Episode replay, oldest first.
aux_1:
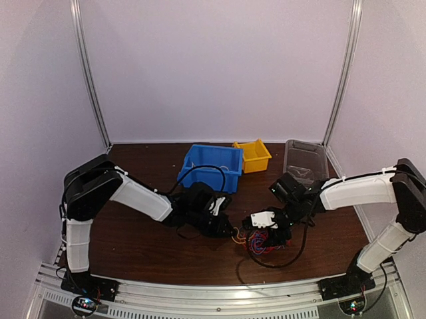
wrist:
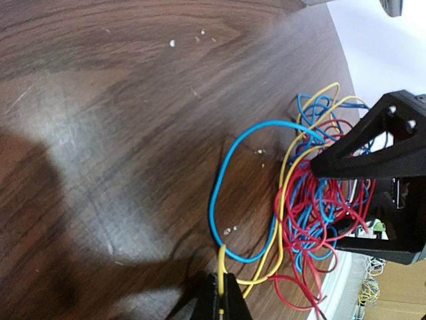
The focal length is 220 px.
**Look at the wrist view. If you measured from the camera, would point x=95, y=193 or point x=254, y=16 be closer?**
point x=95, y=193

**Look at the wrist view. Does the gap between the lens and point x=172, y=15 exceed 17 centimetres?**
No

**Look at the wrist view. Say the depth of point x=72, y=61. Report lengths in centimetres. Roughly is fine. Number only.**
6

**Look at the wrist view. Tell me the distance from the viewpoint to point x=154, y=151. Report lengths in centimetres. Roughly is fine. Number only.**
8

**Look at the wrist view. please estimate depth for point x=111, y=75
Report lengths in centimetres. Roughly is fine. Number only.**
7

